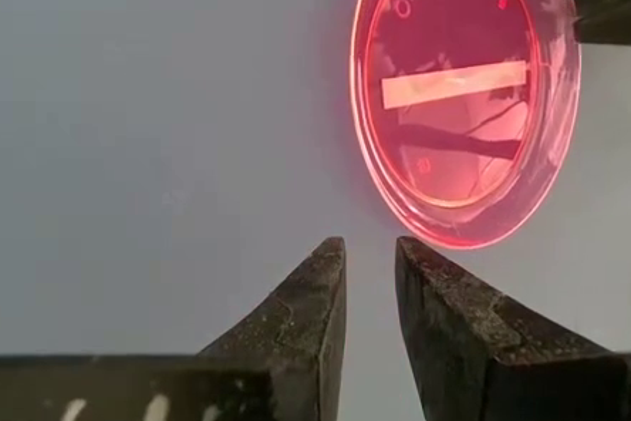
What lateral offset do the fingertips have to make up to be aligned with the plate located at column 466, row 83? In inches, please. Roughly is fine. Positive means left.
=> -2
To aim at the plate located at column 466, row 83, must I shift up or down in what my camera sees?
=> up
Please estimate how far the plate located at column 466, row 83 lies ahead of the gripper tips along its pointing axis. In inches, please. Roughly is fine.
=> 5
